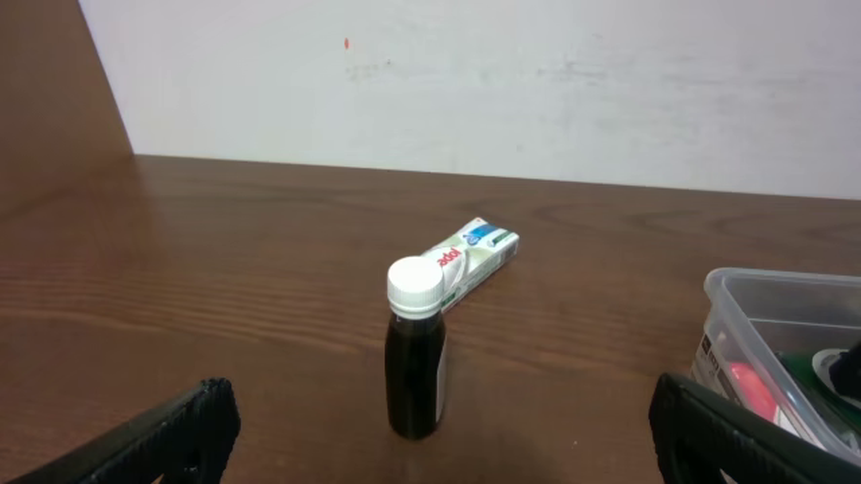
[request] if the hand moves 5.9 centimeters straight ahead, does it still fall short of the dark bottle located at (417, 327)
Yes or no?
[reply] Yes
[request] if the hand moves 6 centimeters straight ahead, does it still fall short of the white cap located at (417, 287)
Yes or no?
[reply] Yes
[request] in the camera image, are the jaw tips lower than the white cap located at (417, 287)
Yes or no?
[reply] Yes
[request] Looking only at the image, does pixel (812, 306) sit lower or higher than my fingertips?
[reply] Higher
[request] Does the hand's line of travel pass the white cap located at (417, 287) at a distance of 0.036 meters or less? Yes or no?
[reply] No
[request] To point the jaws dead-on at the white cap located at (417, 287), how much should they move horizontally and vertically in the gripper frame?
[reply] Left: 0.7 centimeters and down: 4.8 centimeters
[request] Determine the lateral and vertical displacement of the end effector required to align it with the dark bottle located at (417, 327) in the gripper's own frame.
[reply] Left: 0.8 centimeters and down: 7.1 centimeters
